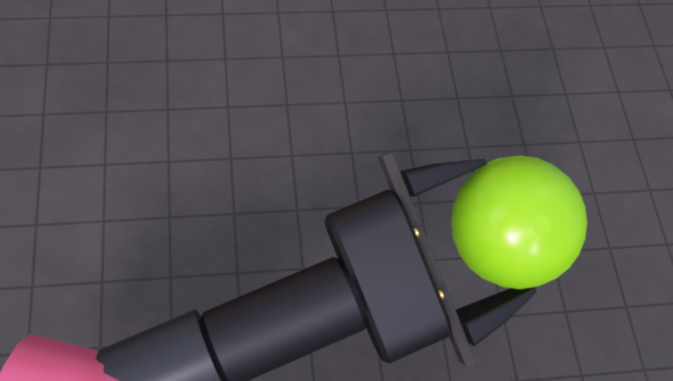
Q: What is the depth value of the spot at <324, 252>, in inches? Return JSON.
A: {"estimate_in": 21.7}
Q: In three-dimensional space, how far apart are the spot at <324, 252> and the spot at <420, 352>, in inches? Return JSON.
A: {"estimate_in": 3.7}
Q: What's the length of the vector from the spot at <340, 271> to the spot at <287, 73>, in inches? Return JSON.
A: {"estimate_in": 10.4}
